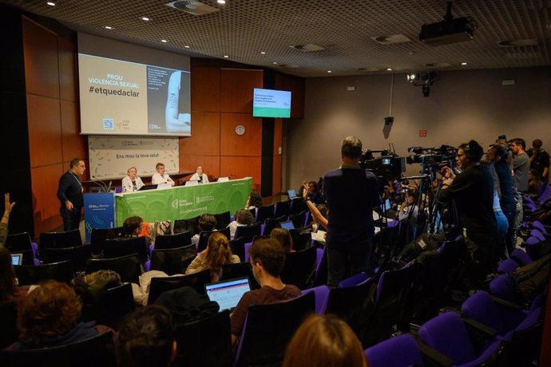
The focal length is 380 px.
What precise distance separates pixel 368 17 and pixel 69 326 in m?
5.30

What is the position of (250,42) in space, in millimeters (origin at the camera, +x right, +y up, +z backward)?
(-493, 2764, -7395)

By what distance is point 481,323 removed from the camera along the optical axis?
2.36m

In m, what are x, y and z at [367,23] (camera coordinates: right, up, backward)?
(1.41, 2.45, -5.78)

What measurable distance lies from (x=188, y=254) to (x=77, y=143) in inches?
215

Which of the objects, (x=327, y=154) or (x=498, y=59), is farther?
(x=327, y=154)

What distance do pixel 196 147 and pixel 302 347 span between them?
9736 millimetres

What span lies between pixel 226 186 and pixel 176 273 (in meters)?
4.82

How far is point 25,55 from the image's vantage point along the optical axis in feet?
20.0

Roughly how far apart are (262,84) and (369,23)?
5111 millimetres

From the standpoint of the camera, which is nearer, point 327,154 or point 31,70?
point 31,70

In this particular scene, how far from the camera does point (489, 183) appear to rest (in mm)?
3678

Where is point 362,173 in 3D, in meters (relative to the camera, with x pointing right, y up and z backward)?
(0.70, 0.08, -3.04)

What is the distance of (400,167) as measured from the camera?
3834 millimetres

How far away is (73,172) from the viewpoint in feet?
21.0

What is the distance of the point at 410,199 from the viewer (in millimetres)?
5887

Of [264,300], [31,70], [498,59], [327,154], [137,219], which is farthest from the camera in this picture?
[327,154]

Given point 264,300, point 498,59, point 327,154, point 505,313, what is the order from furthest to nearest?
point 327,154
point 498,59
point 505,313
point 264,300

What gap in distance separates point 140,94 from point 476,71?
336 inches

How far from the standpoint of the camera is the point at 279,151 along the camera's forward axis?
1206cm

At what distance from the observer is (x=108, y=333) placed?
1.81 meters

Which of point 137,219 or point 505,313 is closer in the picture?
point 505,313

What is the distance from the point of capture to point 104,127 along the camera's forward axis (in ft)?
27.0
